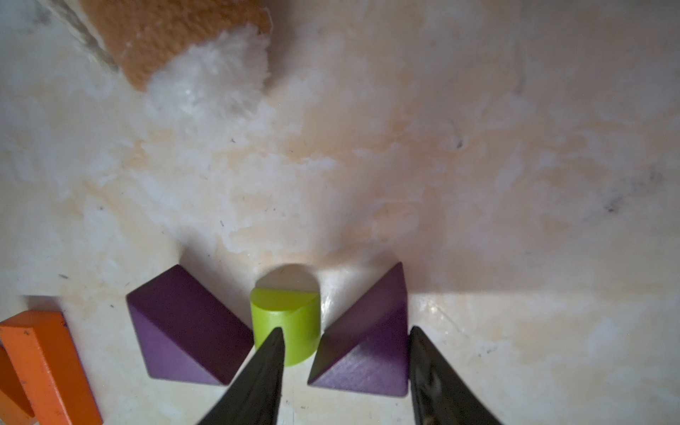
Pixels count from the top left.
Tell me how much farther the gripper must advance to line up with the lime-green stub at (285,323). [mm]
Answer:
13mm
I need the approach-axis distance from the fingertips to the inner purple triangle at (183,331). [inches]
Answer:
0.5in
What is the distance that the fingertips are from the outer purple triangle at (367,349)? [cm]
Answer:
1.1cm
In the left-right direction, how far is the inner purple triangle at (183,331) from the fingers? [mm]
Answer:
left: 74mm
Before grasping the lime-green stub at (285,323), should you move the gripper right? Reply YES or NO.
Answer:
NO
